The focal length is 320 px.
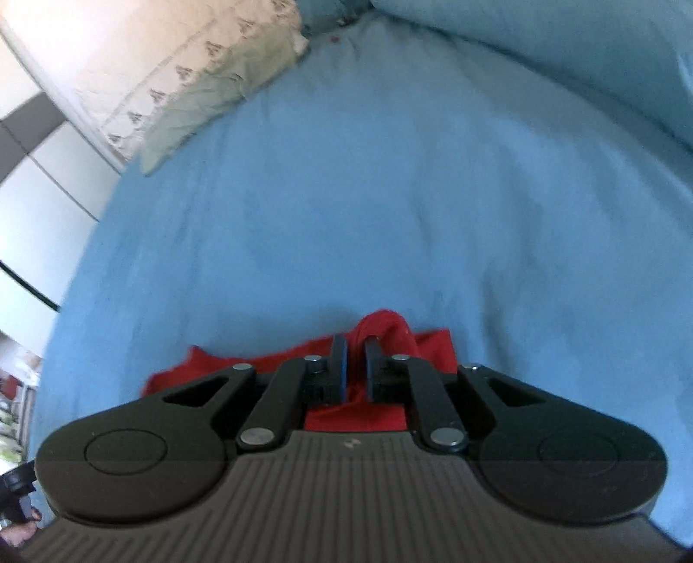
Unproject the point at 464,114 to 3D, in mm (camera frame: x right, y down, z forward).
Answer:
(119, -171, 297)

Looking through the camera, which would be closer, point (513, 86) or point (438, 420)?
point (438, 420)

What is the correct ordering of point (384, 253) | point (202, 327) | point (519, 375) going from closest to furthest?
1. point (519, 375)
2. point (384, 253)
3. point (202, 327)

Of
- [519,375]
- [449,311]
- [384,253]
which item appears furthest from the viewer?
[384,253]

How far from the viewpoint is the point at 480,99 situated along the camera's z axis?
299 millimetres

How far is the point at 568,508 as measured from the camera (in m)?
0.033

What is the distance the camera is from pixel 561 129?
222 mm

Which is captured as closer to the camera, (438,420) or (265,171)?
(438,420)

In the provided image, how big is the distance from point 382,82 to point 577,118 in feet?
1.024

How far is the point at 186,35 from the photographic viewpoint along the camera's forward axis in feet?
2.741

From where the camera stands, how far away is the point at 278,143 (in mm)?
475

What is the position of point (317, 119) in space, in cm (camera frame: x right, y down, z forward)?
(-5.3, -24.1, 45.6)

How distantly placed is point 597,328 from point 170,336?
38.8 centimetres

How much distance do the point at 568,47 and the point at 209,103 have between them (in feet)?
2.660

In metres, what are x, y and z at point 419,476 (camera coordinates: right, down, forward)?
(0.012, 0.035, 0.048)

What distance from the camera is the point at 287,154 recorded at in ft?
1.406

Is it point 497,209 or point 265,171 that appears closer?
point 497,209

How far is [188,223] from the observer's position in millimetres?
463

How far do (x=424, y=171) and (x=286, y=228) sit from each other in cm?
15.0

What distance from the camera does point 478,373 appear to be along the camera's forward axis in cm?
8.6

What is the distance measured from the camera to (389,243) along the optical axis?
0.251 metres

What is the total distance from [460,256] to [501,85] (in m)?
0.243

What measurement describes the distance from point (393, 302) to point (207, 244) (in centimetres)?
28.4
